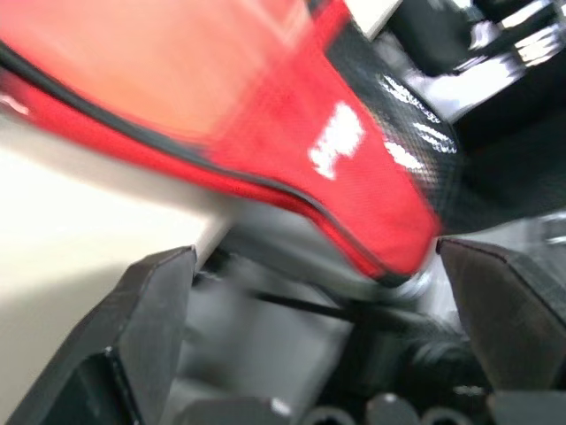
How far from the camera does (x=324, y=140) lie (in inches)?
6.20

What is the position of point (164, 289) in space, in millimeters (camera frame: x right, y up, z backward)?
(-27, -17, -79)

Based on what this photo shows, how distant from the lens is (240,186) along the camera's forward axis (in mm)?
124

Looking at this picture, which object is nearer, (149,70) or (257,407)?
(257,407)

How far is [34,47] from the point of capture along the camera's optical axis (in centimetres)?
9.7

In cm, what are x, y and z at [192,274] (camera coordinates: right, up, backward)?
(-2.6, -1.7, -10.2)

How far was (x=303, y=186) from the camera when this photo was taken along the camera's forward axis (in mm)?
142

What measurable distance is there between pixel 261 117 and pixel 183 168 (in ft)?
0.131

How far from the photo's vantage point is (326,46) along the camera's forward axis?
6.65 inches

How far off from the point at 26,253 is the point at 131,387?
0.059 meters

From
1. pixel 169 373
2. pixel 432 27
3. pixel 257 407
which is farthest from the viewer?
pixel 432 27

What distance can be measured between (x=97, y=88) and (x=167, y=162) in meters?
0.030

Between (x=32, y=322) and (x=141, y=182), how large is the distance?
0.051 metres

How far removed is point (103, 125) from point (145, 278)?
56mm

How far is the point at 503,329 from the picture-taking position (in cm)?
7.4

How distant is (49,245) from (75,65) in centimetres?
5.4

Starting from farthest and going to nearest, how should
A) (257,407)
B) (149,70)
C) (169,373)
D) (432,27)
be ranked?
(432,27) → (149,70) → (169,373) → (257,407)

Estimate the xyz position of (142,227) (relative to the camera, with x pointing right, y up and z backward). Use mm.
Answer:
(-46, -4, -115)

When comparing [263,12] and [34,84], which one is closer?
[34,84]

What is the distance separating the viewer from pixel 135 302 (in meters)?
0.066

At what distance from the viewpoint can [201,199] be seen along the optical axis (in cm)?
12.9

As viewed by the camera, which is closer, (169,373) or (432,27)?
(169,373)

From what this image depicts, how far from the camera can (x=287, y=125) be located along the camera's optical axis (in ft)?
0.475
